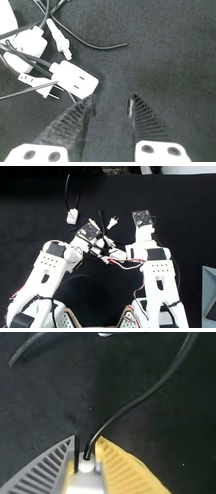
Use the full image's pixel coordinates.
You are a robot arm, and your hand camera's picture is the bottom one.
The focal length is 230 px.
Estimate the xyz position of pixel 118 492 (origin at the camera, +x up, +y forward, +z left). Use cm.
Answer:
(-3.2, 9.6, -0.4)

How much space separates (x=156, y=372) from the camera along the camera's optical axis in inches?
6.64

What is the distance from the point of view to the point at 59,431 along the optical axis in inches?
7.09

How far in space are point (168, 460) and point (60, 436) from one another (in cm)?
8.5

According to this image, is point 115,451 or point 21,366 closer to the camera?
point 115,451

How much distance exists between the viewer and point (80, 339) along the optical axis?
164 millimetres

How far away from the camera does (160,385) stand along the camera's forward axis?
0.167 metres

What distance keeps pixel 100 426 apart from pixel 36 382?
5.8cm

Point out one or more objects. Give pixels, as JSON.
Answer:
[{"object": "white plug", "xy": [83, 490]}]

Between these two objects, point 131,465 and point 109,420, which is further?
point 109,420

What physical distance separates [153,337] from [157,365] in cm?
1.9

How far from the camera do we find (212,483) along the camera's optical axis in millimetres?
188

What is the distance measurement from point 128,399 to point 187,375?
44mm

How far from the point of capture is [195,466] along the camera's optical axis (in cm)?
18.5

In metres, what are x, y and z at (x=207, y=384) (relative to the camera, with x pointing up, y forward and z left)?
(0.020, 0.170, -0.069)

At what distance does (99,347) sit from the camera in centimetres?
16.5

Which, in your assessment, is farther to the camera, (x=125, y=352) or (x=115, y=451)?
(x=125, y=352)

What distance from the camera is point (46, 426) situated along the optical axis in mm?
179
